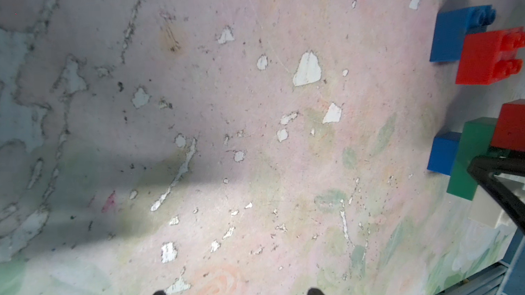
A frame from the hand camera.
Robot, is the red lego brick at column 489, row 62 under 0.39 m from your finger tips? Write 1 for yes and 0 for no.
1
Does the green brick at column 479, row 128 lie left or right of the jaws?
Right
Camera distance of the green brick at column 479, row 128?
Approx. 0.185 m
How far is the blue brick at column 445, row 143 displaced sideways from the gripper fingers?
Right: 0.189 m
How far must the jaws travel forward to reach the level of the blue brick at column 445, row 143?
Approx. 0.131 m
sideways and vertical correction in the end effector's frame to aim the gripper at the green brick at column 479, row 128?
Right: 0.194 m / up: 0.026 m
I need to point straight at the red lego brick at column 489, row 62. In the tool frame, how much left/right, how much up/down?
Right: 0.167 m / up: 0.073 m
